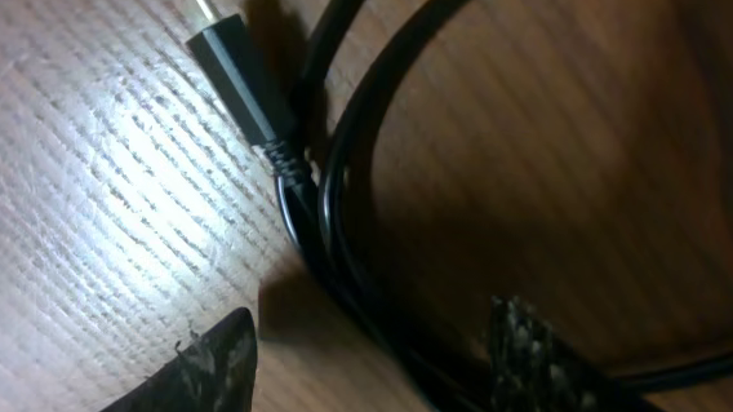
pixel (x=401, y=349) depth from viewpoint = 0.096 m
camera range to pixel (x=629, y=165) = 0.084 m
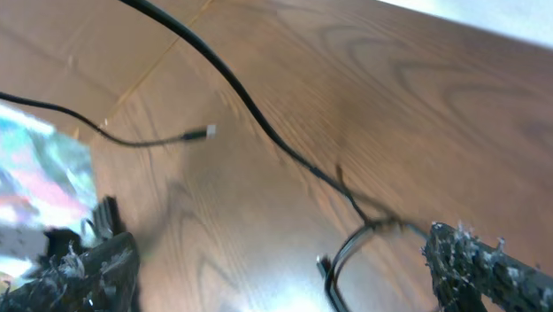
pixel (x=510, y=250) depth from viewpoint = 0.302 m
camera range to pixel (x=367, y=240) = 0.379 m
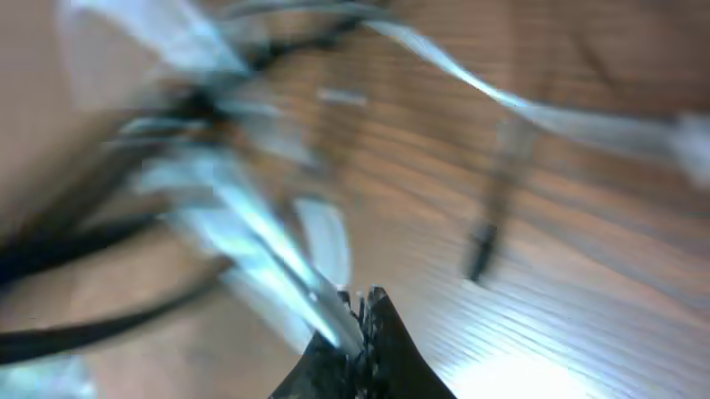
pixel (x=312, y=149) depth from viewpoint = 0.282 m
camera range to pixel (x=210, y=266) = 0.376 m
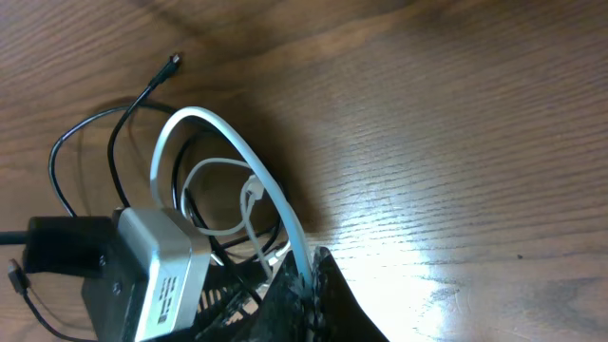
pixel (x=37, y=291) depth from viewpoint = 0.387 m
camera range to pixel (x=212, y=199) = 0.268 m
